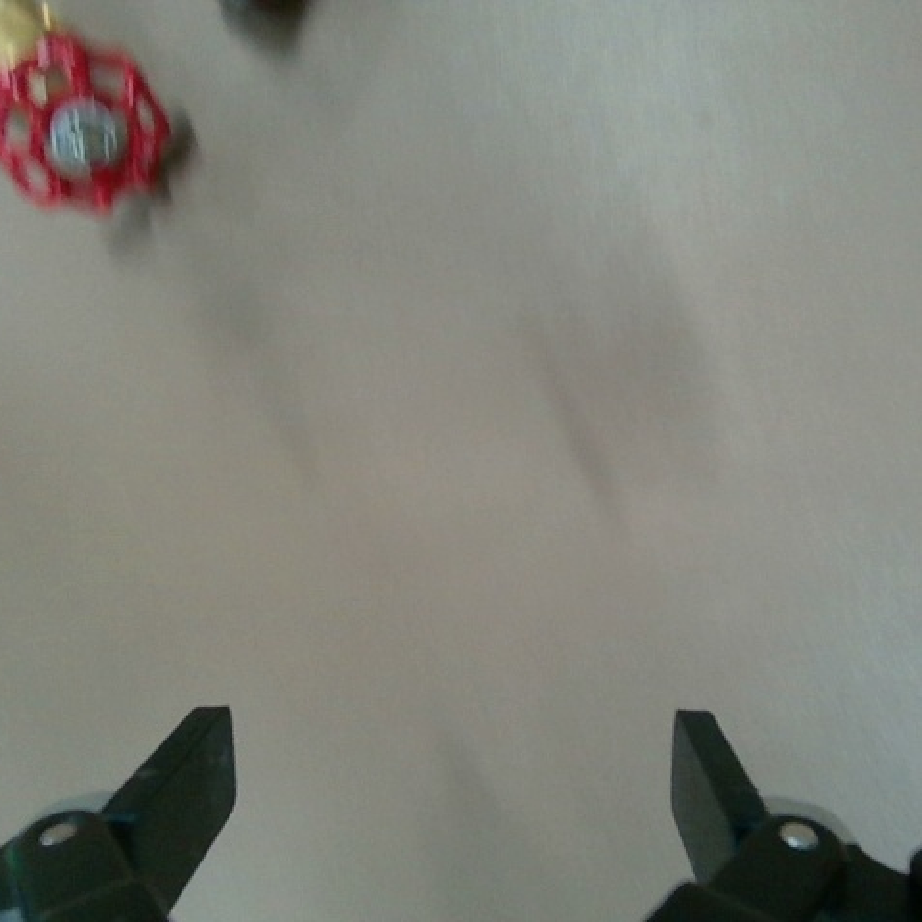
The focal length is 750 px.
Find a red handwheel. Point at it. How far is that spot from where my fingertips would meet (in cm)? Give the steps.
Where the fingertips would meet: at (453, 750), depth ≈ 16.4 cm
Red handwheel: at (73, 125), depth ≈ 21.3 cm
Ahead = object depth − fingertip depth = 21.3 − 16.4 = 4.9 cm
Right of the fingertips ≈ -11.3 cm
Down from the fingertips ≈ -16.2 cm
Total distance = √(ahead² + right² + down²) = √(4.9² + (-11.3)² + (-16.2)²) = 20.4 cm
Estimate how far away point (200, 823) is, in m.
0.134
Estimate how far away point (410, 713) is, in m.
0.256
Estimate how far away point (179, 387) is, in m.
0.259
